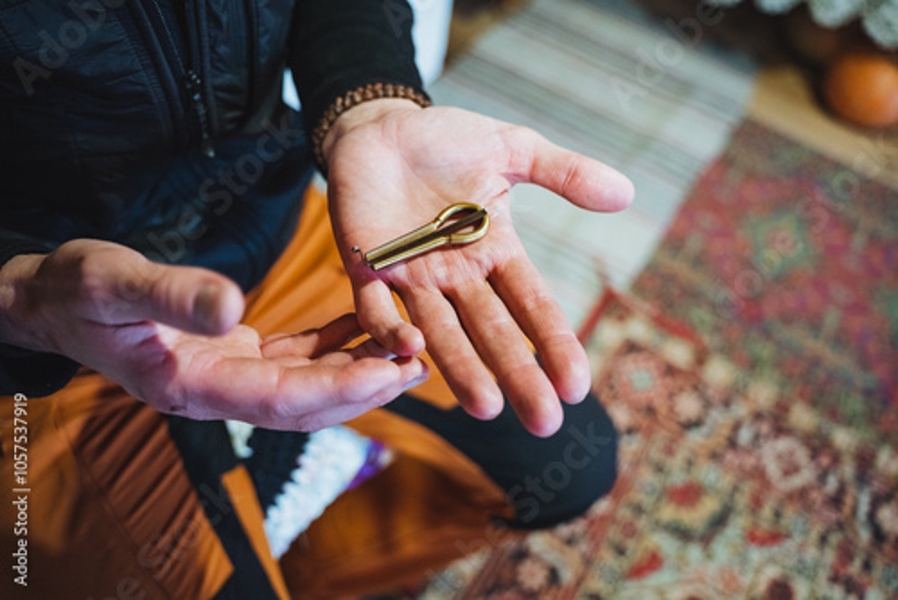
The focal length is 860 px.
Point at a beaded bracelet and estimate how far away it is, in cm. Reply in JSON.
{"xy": [356, 101], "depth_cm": 47.0}
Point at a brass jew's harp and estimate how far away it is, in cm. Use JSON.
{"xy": [433, 236], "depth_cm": 42.0}
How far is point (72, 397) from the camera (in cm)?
41.4
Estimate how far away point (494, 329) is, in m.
0.39
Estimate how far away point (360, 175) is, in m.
0.44
